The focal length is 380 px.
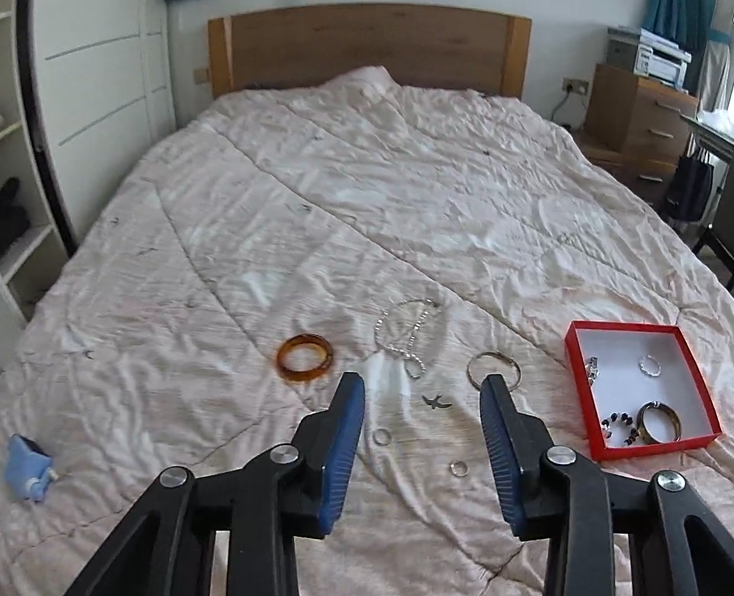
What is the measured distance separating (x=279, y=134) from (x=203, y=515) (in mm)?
1226

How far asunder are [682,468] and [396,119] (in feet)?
4.068

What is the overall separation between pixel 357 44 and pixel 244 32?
1.868 feet

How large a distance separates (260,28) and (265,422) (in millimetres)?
1777

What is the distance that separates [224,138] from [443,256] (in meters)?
0.906

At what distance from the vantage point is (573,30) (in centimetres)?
138.0

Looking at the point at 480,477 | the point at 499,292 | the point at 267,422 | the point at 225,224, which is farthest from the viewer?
the point at 225,224

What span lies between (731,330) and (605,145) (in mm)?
1524

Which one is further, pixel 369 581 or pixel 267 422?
pixel 267 422

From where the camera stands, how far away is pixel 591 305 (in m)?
0.543

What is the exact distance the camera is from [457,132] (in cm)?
113.6

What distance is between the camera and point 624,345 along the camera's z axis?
0.477 meters

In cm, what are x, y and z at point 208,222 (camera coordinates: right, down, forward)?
(-35.1, -15.9, 76.0)

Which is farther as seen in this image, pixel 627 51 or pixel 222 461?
pixel 627 51

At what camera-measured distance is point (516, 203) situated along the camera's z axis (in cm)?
80.8

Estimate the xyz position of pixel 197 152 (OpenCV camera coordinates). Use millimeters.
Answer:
(-547, -444, 1039)

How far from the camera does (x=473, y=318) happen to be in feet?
1.728

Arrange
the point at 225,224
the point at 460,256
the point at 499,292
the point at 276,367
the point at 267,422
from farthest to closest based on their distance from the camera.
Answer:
the point at 225,224 > the point at 460,256 > the point at 499,292 > the point at 276,367 > the point at 267,422

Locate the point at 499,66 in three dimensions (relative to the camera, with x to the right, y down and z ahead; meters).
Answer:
(0.615, -1.146, 1.517)

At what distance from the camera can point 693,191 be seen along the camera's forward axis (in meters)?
1.284

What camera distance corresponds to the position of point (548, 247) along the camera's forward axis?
677mm

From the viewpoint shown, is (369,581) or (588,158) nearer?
(369,581)

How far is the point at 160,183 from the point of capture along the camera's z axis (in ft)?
2.999
